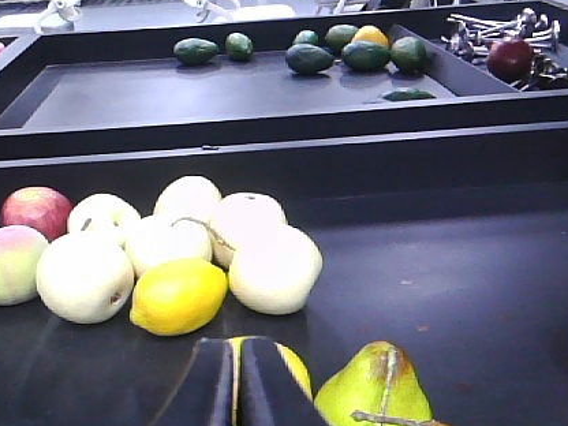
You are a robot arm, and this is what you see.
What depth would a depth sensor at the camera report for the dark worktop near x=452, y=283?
approx. 0.666 m
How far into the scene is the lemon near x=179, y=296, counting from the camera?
approx. 0.570 m
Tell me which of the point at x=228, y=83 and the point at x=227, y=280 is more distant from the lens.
the point at x=228, y=83
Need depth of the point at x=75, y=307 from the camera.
approx. 0.587 m
